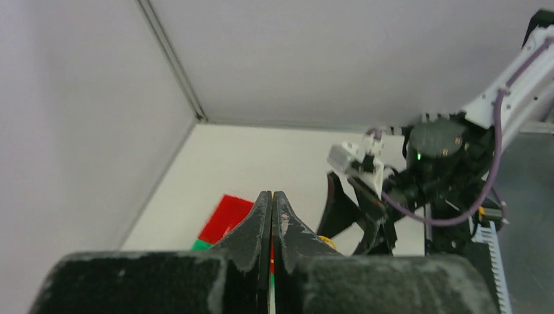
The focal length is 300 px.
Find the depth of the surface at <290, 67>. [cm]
84.0cm.
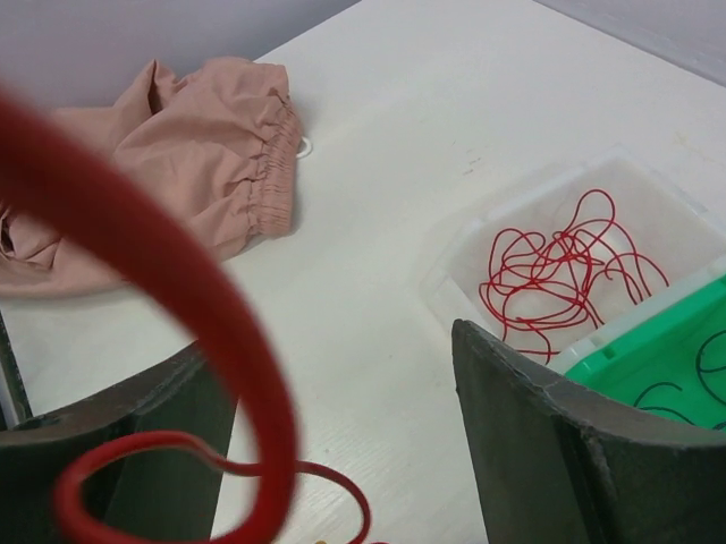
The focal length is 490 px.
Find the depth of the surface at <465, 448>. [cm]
34.7cm.
